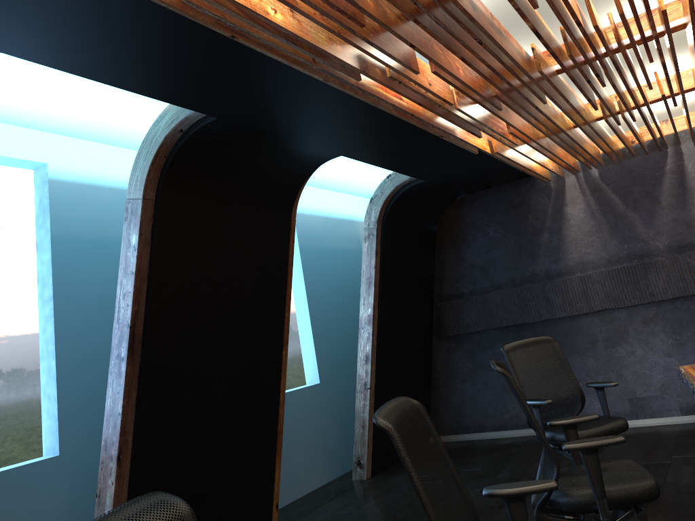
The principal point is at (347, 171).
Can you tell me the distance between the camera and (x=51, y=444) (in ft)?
14.3

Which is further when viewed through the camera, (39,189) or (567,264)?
(567,264)

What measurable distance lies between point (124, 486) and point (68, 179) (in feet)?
8.04

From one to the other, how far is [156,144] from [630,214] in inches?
216

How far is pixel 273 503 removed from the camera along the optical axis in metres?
5.17

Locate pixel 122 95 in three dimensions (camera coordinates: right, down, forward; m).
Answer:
(-1.73, -0.58, 4.58)

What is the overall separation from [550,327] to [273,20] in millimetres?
5955

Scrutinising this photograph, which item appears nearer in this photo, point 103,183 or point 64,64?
point 64,64

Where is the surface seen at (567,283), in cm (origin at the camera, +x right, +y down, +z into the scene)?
(266, 137, 722)

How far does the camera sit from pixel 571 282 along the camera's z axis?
719 centimetres

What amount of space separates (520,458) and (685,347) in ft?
7.18

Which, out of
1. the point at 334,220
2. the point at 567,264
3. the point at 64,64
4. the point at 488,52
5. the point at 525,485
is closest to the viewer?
the point at 525,485

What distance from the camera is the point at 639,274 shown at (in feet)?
22.4

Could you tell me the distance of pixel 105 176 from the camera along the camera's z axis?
17.5ft

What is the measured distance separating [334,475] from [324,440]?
402mm

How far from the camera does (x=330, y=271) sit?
26.0ft

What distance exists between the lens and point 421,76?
3773 mm

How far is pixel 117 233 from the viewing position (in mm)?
5271

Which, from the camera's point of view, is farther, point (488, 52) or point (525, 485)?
point (488, 52)

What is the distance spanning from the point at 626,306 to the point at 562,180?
164cm

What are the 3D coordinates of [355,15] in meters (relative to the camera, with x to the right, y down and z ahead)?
(0.04, -0.74, 2.81)

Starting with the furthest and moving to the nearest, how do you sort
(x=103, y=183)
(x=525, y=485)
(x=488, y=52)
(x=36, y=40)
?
1. (x=103, y=183)
2. (x=488, y=52)
3. (x=36, y=40)
4. (x=525, y=485)

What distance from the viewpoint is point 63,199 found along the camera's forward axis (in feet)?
16.1
